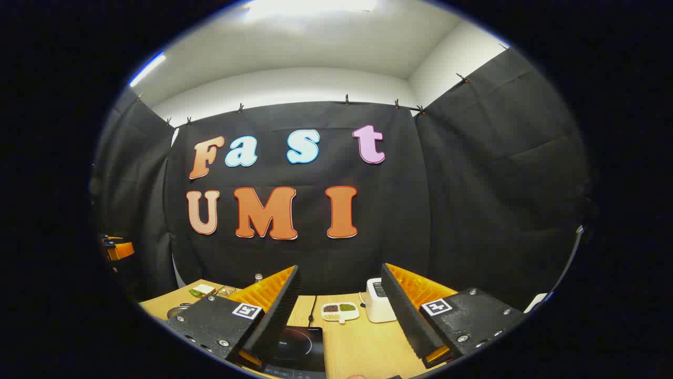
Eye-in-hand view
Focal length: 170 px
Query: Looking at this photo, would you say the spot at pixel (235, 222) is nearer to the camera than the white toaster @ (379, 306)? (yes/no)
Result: no
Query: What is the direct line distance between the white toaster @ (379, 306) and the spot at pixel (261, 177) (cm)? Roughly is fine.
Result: ~89 cm
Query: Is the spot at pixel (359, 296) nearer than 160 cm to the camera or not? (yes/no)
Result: yes
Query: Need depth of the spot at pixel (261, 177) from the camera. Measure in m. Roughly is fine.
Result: ~0.86 m
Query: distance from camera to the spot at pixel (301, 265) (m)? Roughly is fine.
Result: ~0.82 m
